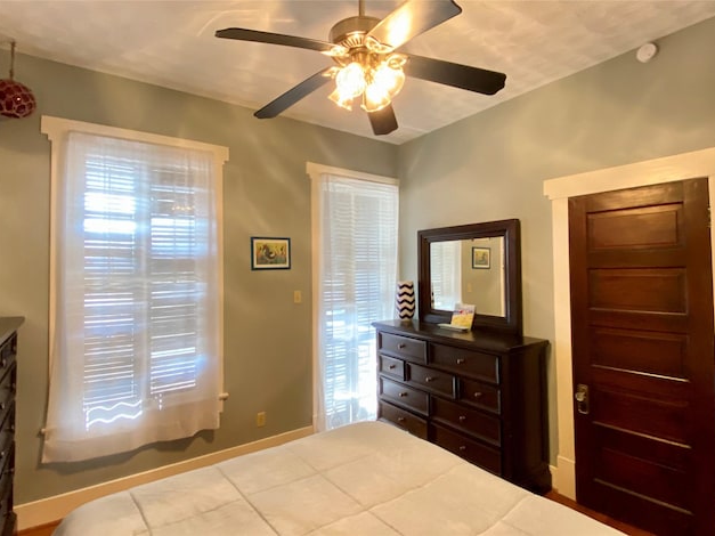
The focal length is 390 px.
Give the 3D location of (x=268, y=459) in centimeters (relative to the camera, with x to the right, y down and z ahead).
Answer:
(-37, 80, 163)

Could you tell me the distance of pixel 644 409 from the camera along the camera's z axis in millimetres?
2199

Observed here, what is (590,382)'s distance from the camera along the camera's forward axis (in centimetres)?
244

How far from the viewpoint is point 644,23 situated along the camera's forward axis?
203 centimetres

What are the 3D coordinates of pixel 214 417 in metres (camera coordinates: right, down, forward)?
(-1.03, 1.08, 2.80)

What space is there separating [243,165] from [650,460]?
3.25 m

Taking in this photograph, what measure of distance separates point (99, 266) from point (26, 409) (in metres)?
0.90

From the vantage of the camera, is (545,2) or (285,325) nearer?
(545,2)

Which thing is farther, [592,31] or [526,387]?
[526,387]

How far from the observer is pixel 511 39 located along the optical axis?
215cm

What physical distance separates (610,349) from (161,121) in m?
3.26

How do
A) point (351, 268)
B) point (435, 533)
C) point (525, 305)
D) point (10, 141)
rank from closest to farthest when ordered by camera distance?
point (435, 533) < point (10, 141) < point (525, 305) < point (351, 268)

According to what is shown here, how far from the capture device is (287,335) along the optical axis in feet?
10.5

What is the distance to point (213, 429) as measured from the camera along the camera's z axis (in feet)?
9.32

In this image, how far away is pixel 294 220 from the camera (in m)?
3.25

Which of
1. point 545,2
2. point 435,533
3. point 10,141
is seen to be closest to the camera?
point 435,533

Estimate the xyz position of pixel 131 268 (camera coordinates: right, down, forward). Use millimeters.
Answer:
(-1458, 3, 2508)

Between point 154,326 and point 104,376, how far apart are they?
40 cm

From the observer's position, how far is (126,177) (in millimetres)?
2506

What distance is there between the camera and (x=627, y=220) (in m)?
2.26

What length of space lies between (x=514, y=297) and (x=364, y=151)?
1922mm

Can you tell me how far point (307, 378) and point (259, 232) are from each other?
1.29 metres

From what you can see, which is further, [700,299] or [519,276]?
[519,276]
